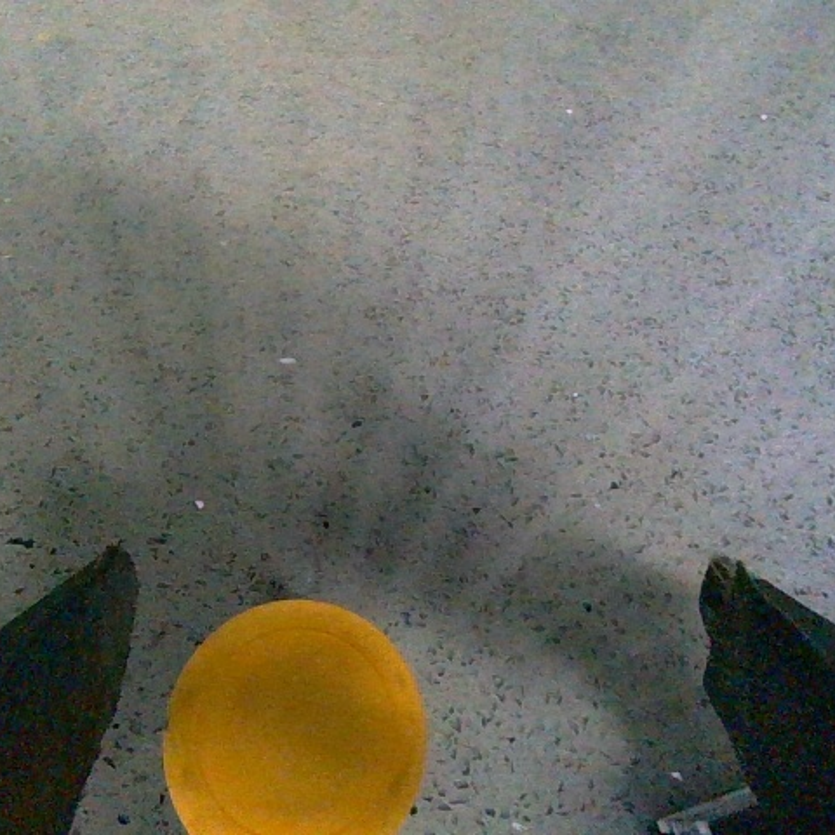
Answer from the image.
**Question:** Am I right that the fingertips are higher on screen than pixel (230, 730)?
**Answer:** Yes.

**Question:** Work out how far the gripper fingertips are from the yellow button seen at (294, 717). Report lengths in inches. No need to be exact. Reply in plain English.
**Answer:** Roughly 1in.

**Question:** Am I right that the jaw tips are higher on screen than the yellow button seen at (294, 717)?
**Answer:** Yes.

